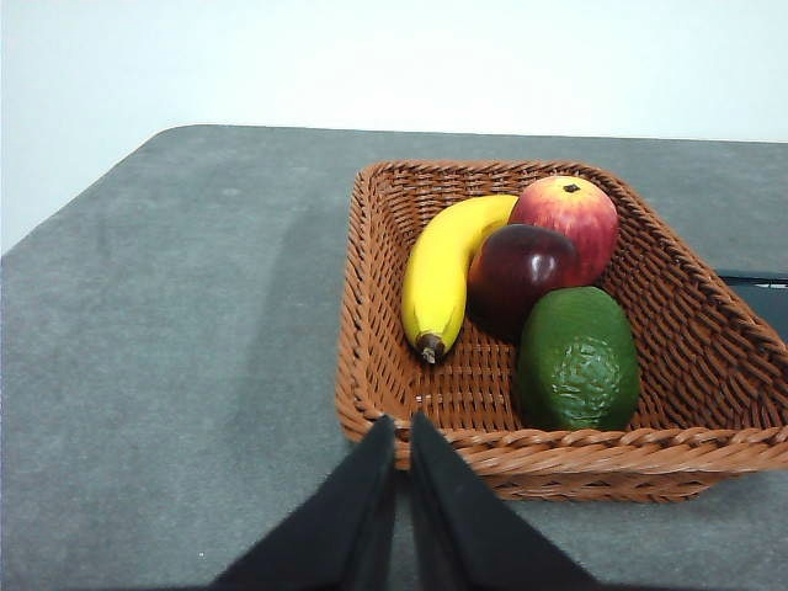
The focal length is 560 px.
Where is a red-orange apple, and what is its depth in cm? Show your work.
Pixel: (569, 218)
Opposite edges: (535, 181), (606, 265)
Apparent span = sqrt((606 - 535)**2 + (265 - 181)**2) = 110 px
Real span ~ 7.0 cm
Distance from the camera = focal length * real span / apparent span = 560 * 7.0 / 110 = 35.6 cm
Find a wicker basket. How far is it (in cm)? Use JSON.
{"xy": [371, 309], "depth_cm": 27.2}
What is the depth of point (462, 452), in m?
0.20
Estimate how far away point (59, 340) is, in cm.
34.1
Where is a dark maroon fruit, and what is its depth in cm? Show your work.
Pixel: (520, 272)
Opposite edges: (473, 318), (560, 233)
Apparent span = sqrt((560 - 473)**2 + (318 - 233)**2) = 122 px
Real span ~ 7.1 cm
Distance from the camera = focal length * real span / apparent span = 560 * 7.1 / 122 = 32.6 cm
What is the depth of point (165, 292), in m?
0.39
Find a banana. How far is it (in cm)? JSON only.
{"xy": [443, 272], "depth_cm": 32.3}
